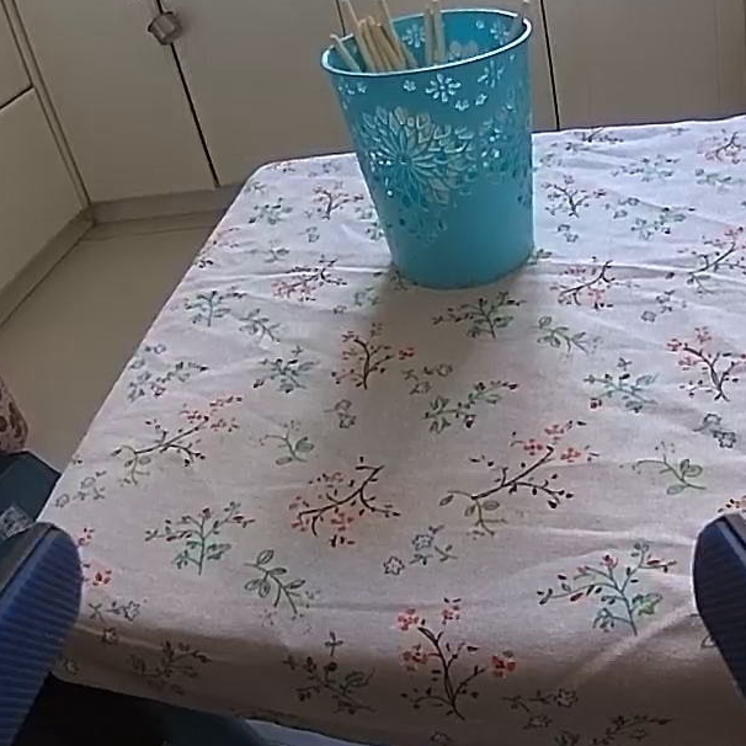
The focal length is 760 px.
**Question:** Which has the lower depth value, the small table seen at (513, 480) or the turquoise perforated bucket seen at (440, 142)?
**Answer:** The small table.

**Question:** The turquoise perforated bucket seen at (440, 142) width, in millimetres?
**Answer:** I'd estimate 112 millimetres.

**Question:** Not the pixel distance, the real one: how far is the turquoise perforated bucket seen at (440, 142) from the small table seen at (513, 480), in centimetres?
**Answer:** Best guess: 20.0 centimetres.

